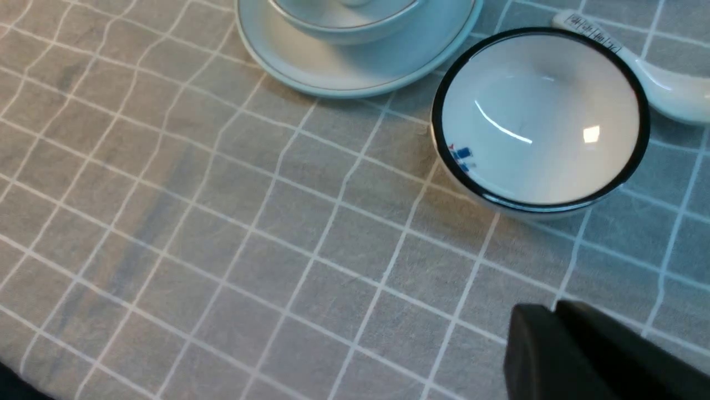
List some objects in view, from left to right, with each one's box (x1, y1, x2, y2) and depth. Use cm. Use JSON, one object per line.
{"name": "white bowl with black rim", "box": [431, 28, 650, 218], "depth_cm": 30.6}
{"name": "white ceramic spoon", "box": [552, 10, 710, 124], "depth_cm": 31.1}

